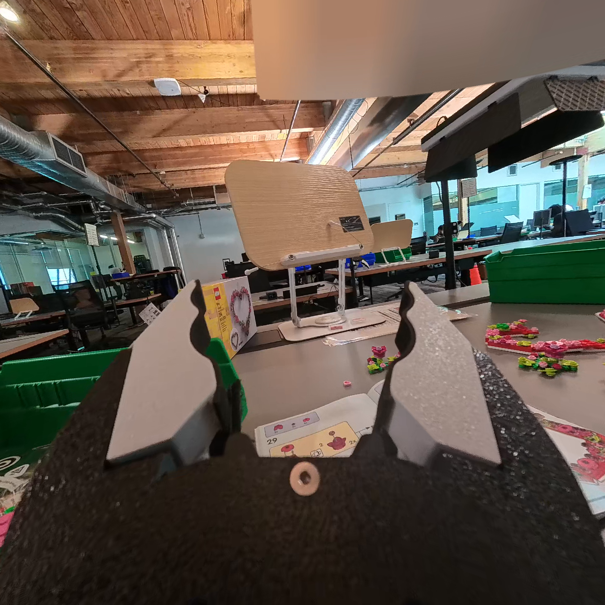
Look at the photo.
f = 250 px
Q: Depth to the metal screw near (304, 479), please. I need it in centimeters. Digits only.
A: 5.2
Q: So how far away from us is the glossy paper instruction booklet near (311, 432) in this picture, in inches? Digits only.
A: 9.4
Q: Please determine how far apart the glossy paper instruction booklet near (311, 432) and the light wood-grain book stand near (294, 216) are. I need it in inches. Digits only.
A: 17.1
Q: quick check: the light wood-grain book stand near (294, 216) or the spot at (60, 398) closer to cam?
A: spot at (60, 398)
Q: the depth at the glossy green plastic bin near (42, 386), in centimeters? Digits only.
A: 26.2
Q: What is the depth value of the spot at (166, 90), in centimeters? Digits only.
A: 289.2
